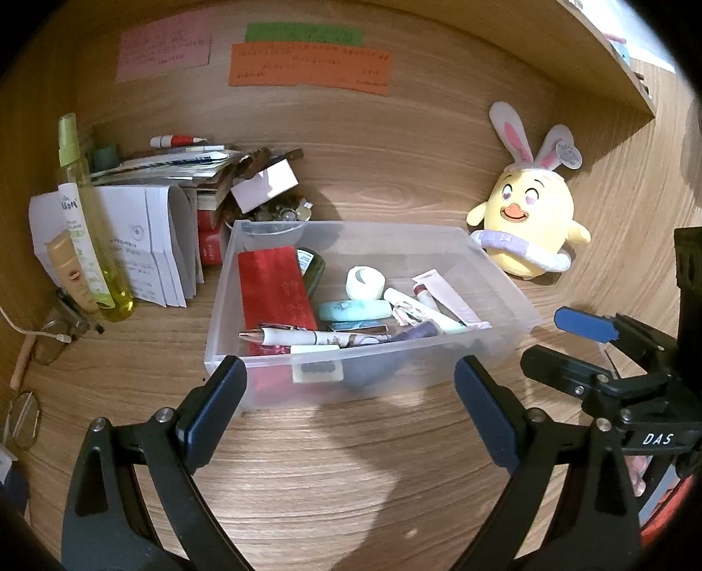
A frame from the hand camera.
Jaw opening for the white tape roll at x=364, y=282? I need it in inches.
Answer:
1.6 in
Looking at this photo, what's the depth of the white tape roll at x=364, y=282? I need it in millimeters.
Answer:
293 mm
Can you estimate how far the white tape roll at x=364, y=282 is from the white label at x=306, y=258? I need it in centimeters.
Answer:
7.7 cm
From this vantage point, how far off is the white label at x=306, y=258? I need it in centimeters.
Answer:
24.5 cm
